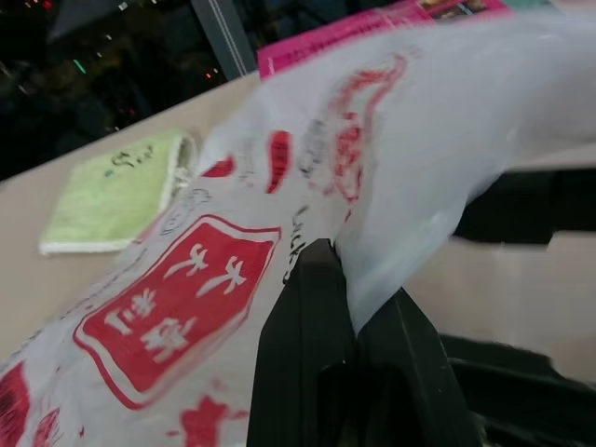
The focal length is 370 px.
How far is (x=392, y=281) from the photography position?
0.067m

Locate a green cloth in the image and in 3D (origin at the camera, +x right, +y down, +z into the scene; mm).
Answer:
[111,191], at (-188, -33, 371)

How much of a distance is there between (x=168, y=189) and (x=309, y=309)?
0.999 feet

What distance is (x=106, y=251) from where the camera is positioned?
34.3 centimetres

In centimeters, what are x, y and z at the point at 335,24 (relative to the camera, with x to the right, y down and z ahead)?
(4.1, -21.6, 39.6)

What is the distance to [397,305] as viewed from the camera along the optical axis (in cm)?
6.5

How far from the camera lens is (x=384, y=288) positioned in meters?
0.066

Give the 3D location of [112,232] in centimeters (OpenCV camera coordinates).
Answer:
(-16.4, 0.7, 32.6)

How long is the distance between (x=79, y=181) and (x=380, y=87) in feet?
1.362

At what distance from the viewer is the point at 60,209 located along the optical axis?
1.364 ft

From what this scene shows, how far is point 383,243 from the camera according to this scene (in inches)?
2.74

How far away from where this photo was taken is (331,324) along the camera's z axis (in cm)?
6.2

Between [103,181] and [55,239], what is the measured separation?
0.078 m

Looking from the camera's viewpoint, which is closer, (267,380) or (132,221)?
(267,380)

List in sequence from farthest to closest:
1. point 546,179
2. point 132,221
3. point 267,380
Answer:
point 132,221, point 546,179, point 267,380

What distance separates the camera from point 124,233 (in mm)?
317

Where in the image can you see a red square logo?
[177, 302]

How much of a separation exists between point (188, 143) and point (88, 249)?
0.462ft

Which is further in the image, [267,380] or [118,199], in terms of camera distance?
[118,199]
